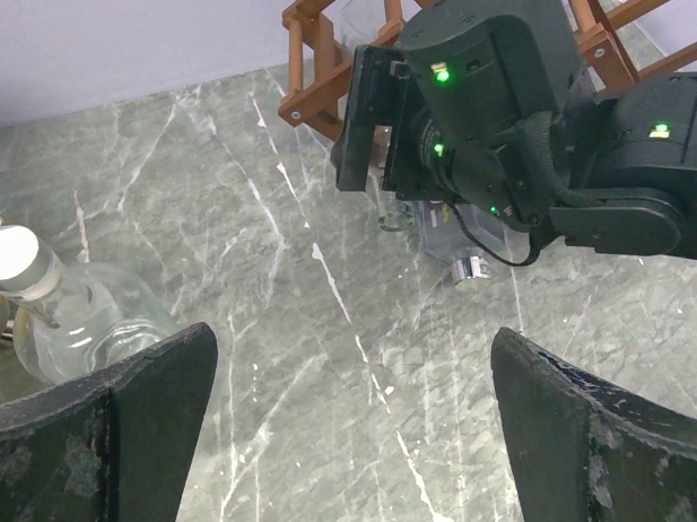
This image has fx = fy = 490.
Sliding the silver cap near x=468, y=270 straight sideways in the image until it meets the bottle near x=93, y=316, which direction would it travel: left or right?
left
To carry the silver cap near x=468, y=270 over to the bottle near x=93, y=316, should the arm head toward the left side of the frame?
yes
